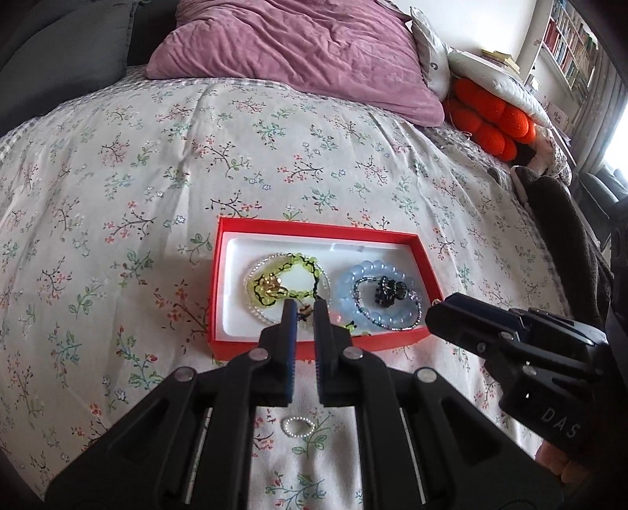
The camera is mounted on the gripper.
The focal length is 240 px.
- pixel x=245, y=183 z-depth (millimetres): 264
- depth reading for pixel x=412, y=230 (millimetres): 293
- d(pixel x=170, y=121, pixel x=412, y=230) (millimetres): 369
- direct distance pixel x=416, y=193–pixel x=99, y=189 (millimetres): 443
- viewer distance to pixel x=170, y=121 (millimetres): 272
